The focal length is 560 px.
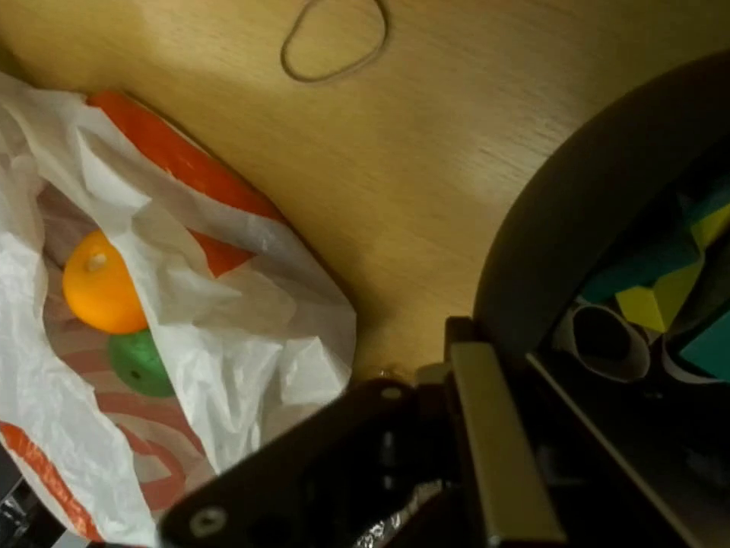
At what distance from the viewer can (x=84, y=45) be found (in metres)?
0.322

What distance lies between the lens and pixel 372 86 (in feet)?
0.858

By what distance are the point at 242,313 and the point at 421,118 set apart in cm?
12.4

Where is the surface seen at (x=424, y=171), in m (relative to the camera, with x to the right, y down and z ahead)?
(0.030, -0.052, 0.280)

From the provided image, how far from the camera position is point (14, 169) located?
329 mm

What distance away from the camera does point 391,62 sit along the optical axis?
250 mm

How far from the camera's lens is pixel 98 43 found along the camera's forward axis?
0.317m

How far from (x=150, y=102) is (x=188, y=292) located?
136 millimetres

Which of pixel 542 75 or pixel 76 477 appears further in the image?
pixel 76 477

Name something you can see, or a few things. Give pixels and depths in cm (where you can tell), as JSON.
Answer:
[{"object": "white plastic bag", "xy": [256, 304], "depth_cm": 27.4}, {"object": "rubber band", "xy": [325, 78]}, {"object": "wooden table", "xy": [417, 151], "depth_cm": 27.5}, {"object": "black bowl", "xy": [553, 212]}, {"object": "orange fruit", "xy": [101, 281], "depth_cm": 36.8}, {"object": "yellow block", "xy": [675, 292]}]

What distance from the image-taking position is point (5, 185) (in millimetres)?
324

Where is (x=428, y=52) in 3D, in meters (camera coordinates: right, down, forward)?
(0.027, -0.095, 0.240)

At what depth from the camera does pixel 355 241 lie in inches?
13.11

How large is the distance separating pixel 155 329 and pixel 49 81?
0.206 m

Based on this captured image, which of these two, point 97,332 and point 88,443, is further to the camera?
point 97,332

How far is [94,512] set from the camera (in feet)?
1.144

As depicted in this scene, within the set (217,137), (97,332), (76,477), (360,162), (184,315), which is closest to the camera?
(184,315)

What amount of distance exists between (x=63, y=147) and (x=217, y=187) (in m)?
0.087
